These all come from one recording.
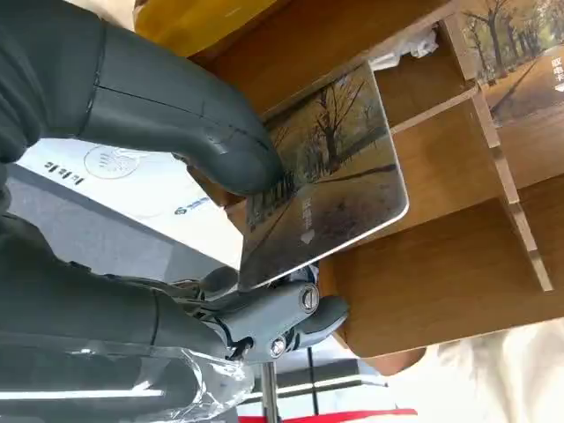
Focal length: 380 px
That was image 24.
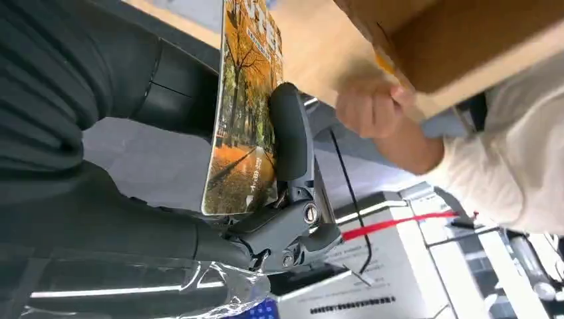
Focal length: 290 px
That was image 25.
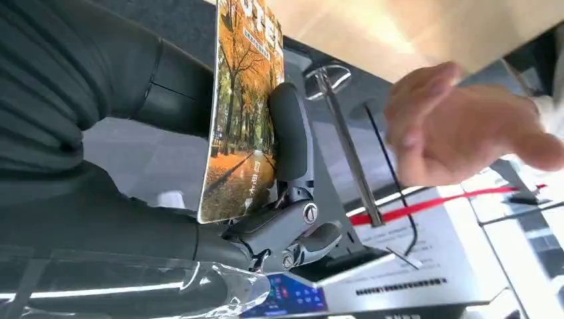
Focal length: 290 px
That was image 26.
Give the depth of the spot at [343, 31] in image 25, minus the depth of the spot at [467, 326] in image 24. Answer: 14.7 centimeters.
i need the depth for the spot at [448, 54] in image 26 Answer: ~42.3 centimeters.
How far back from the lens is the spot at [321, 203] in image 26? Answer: ~118.2 centimeters.
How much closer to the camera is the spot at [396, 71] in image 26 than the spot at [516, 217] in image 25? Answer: 21.2 centimeters.
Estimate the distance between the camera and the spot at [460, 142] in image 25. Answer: ~62.0 centimeters.
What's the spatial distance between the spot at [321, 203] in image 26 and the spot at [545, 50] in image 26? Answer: ~81.1 centimeters.
